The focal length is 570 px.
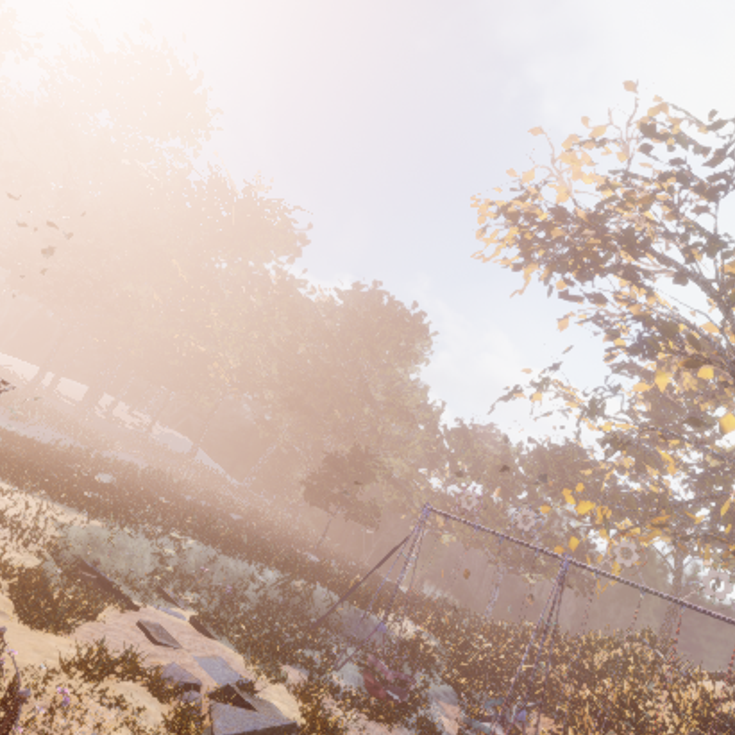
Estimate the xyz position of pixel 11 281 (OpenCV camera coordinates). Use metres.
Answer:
(-33.74, -8.67, 57.47)

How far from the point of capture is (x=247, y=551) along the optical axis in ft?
101

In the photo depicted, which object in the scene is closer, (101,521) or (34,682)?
(34,682)

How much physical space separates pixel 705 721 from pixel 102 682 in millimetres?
19301

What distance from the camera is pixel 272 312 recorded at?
6905cm

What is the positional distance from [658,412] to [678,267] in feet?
104

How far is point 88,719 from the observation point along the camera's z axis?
981cm

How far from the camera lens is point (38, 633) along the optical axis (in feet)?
40.4

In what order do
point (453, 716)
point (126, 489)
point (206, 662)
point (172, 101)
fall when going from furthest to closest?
1. point (172, 101)
2. point (126, 489)
3. point (453, 716)
4. point (206, 662)

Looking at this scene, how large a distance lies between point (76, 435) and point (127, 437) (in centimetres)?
2822

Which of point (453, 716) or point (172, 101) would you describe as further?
point (172, 101)

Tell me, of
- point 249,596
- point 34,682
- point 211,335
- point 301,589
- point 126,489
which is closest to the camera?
point 34,682

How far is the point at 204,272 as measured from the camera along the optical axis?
6524 cm

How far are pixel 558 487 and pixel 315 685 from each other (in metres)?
40.1

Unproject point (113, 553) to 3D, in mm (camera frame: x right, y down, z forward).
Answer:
(-8325, 6032, 20619)

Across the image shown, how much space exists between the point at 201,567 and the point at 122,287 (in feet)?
195

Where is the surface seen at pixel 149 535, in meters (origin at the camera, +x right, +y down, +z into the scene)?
(-7.87, 6.00, 22.56)

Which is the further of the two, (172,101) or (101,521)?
(172,101)

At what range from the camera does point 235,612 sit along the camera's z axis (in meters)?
22.4

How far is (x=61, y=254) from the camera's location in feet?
196

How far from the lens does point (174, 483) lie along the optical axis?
48685 mm

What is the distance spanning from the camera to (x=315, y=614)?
27580mm

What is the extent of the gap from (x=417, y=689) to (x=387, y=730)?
4628mm
